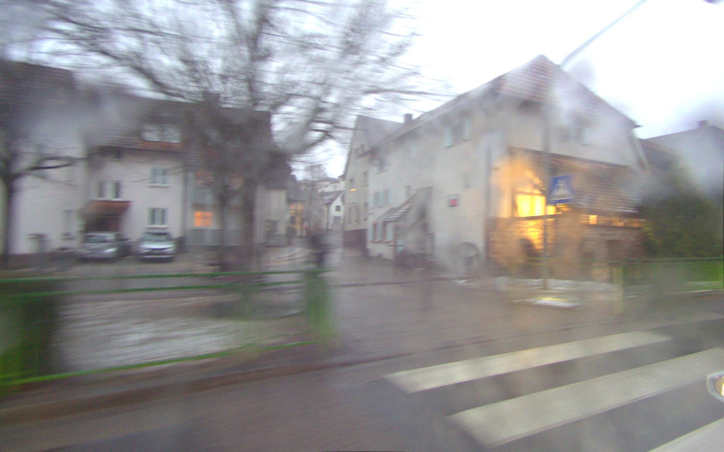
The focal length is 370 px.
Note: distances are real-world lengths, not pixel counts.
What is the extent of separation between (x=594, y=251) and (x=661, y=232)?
9.14 feet

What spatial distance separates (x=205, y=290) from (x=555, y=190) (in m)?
9.34

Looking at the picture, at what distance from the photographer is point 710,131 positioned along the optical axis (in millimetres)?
35770

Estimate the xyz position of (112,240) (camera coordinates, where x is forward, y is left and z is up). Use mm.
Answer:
(19730, 13395, -595)

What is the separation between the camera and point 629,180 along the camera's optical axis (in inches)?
699

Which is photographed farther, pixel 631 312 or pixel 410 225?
pixel 410 225

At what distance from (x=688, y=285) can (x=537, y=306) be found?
18.0 feet

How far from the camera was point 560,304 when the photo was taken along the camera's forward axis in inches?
309

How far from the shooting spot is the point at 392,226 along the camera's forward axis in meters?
23.8

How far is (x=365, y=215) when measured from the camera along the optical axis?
110 ft

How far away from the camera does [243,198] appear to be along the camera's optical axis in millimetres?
6805

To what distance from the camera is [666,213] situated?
45.9ft

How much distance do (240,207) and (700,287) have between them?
12.1 m

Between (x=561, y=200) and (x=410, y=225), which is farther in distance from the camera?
(x=410, y=225)

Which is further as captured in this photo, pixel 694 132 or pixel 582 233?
pixel 694 132

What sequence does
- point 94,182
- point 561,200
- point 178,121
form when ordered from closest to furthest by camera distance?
point 178,121 < point 561,200 < point 94,182

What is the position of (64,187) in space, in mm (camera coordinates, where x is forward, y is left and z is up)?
(20758, 16772, 2232)

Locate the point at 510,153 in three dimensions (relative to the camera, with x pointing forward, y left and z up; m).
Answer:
(16.35, -6.42, 3.19)

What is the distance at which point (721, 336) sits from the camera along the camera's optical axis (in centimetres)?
1317

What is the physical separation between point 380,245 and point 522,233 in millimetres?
10709

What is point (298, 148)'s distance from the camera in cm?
661

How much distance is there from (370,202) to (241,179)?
20261 mm

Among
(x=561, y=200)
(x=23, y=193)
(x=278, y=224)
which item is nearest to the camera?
(x=561, y=200)
